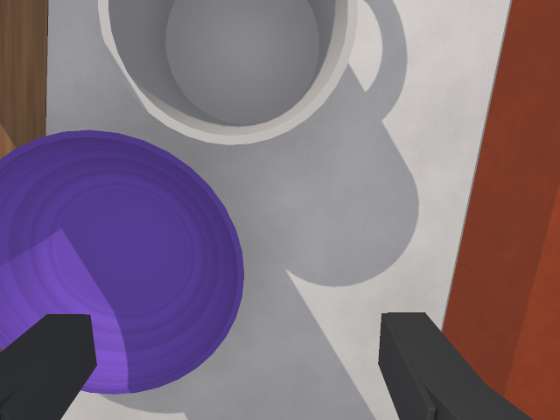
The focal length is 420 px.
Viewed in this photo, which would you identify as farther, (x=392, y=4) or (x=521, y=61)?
(x=521, y=61)

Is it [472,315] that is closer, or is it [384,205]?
[384,205]

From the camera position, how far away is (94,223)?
214 mm

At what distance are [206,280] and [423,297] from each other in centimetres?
12.2

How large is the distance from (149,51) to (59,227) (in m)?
0.11

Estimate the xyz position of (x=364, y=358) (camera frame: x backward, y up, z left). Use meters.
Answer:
(-0.244, -0.087, -0.049)

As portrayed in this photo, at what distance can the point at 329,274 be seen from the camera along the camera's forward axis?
23.0cm

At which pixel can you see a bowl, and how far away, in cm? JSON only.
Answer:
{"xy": [117, 255], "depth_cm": 21.9}

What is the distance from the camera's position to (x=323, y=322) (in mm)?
238

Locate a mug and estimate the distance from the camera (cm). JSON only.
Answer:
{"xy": [229, 61], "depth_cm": 19.7}

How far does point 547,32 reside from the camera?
30.47 inches

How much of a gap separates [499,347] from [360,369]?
0.85 m

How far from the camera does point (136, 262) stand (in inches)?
8.67

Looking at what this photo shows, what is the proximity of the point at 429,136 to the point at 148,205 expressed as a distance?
0.15 metres

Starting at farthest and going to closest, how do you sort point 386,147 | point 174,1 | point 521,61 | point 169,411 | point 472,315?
point 472,315
point 521,61
point 169,411
point 386,147
point 174,1

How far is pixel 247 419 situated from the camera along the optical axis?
0.828 ft

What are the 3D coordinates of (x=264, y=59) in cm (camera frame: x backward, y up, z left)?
(-19.8, 7.1, 0.7)

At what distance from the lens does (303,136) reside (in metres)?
0.21

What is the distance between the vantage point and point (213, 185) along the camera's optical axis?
21.6cm
